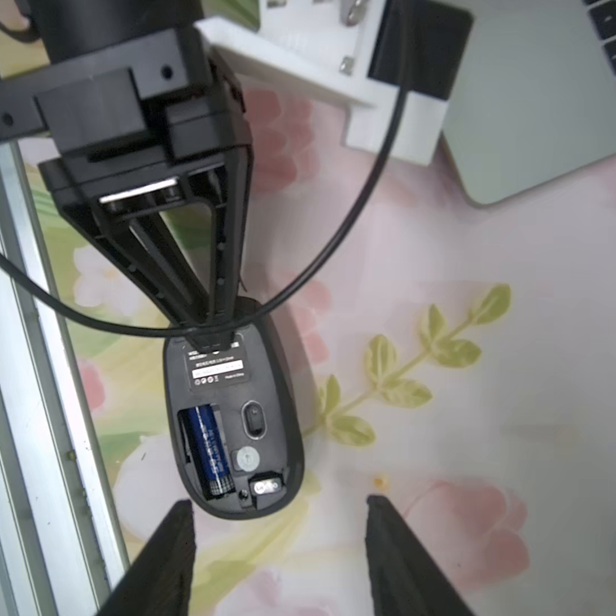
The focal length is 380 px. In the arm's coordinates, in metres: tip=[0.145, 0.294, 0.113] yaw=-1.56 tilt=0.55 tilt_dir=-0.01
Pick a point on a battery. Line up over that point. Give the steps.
Battery: pixel (205, 437)
Spot straight below the gripper: (278, 443)
Error right in the image ≈ -0.033 m
Error up in the image ≈ 0.001 m
Image right, in the arm's axes = (cos(yaw), sin(yaw)) = (cos(-1.56), sin(-1.56)) = (0.011, -1.000)
Image up, in the arm's axes = (-sin(yaw), cos(yaw)) = (1.000, 0.011)
Move = error right * image right + error up * image up = -0.033 * (0.011, -1.000) + 0.001 * (1.000, 0.011) = (0.001, 0.033) m
Goal = tip + move = (0.145, 0.294) + (0.001, 0.033) = (0.146, 0.327) m
Length of the move = sqrt(0.001^2 + 0.033^2) = 0.033 m
Lined up already (within 0.02 m)? 0.033 >= 0.02, so no
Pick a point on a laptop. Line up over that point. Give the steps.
Laptop: pixel (601, 59)
Spot straight below the gripper: (278, 443)
Error right in the image ≈ 0.168 m
Error up in the image ≈ 0.179 m
Image right, in the arm's axes = (cos(yaw), sin(yaw)) = (cos(-1.56), sin(-1.56)) = (0.011, -1.000)
Image up, in the arm's axes = (-sin(yaw), cos(yaw)) = (1.000, 0.011)
Move = error right * image right + error up * image up = 0.168 * (0.011, -1.000) + 0.179 * (1.000, 0.011) = (0.181, -0.166) m
Goal = tip + move = (0.145, 0.294) + (0.181, -0.166) = (0.326, 0.128) m
Length of the move = sqrt(0.181^2 + (-0.166)^2) = 0.246 m
Lined up already (within 0.02 m)? 0.246 >= 0.02, so no
